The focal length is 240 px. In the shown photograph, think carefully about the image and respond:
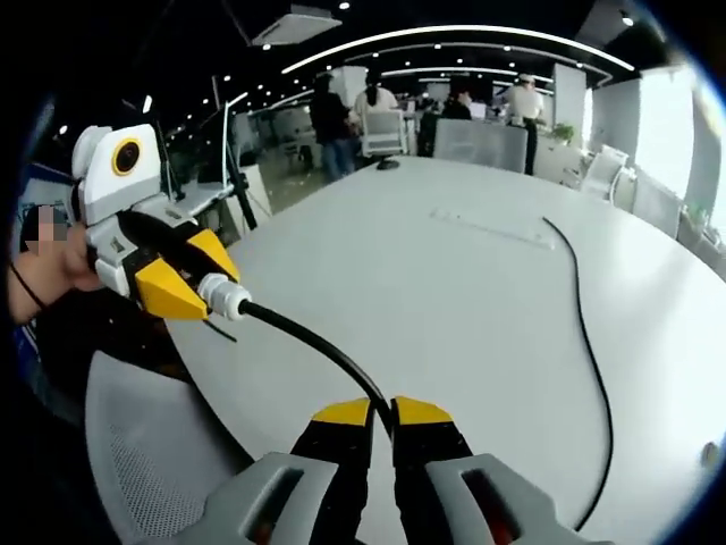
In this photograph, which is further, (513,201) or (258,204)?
(258,204)

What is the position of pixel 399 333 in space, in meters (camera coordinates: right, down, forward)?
(0.035, 0.068, 0.317)

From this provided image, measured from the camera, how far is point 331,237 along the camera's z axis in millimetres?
532

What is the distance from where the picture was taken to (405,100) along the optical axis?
2821 mm

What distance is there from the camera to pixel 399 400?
0.100 meters

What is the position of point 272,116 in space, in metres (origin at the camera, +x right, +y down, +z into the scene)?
(-2.160, -3.549, 3.903)

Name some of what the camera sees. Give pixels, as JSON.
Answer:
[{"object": "short black cable", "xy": [323, 350]}]

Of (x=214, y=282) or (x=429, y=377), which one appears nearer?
(x=214, y=282)

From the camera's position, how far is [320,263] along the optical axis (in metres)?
0.460

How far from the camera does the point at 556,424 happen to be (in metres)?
0.178

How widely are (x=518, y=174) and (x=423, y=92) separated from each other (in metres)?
3.613

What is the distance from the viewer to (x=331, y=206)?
2.237 feet

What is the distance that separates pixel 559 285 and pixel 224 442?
1.915 feet

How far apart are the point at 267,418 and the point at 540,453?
1.038 ft

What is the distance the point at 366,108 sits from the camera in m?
2.218

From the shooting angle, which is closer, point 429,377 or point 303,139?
point 429,377

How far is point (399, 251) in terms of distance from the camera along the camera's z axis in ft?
1.512

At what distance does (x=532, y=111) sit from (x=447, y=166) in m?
2.223
